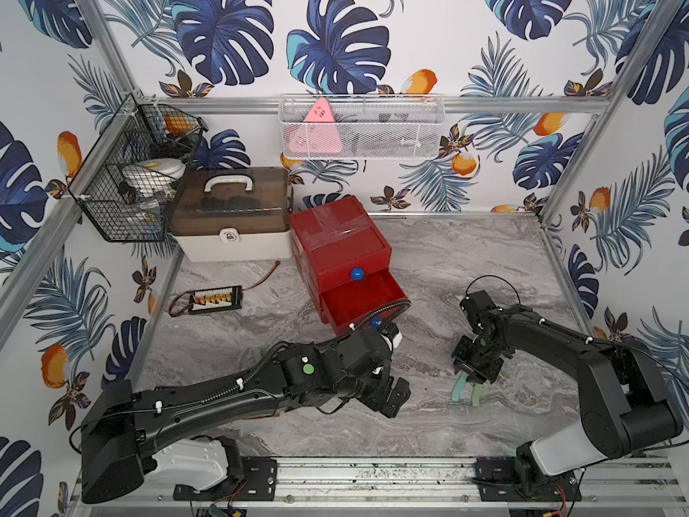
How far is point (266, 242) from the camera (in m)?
1.02
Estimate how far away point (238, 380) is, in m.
0.47
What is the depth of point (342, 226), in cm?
91.1
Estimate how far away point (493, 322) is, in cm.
68.3
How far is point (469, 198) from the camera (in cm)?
123.7
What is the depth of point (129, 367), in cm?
95.6
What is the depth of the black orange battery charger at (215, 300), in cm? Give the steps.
Endpoints: (189, 303), (241, 296)
True span ≈ 14.2 cm
Apparent span = √((241 - 189)² + (303 - 296)²) = 52 px
Focal length ≈ 370 px
Distance = focal length · true span / apparent span = 370 · 14.2 / 52 = 101.0 cm
